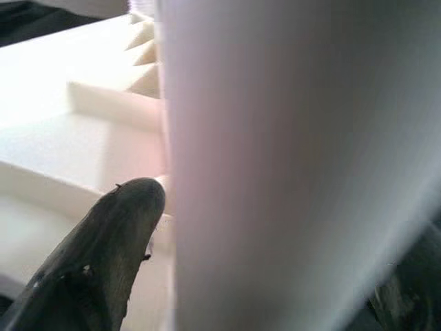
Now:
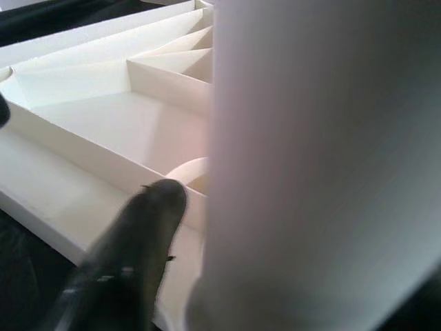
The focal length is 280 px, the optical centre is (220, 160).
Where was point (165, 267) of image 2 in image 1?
[139, 266]
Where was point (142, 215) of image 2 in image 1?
on the gripper
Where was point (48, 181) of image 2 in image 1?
out of view
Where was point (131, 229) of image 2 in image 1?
on the gripper
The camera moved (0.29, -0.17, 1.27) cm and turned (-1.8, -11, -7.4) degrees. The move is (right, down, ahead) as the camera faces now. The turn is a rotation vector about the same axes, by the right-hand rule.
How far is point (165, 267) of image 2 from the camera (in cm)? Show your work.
Same point in image 1: (139, 266)
Lens distortion: small
With the camera's turn undone = (139, 266) rotated by (1.8, 11, 7.4) degrees = (184, 245)
Shift in y = 245 − 267 = -22 px
Pixels from centre = 245 − 160 = 85 px
Depth = (focal length × move down − pixels from centre × move ahead) / shift = (280 × (-0.17) − 85 × 1.27) / (-22) = (-47.6 − 107.95) / (-22) = -155.55 / (-22) = 7.1 cm
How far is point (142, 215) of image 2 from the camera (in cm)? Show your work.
Same point in image 1: it moves with the camera, so can't triangulate
Estimated depth ≈ 7.2 cm
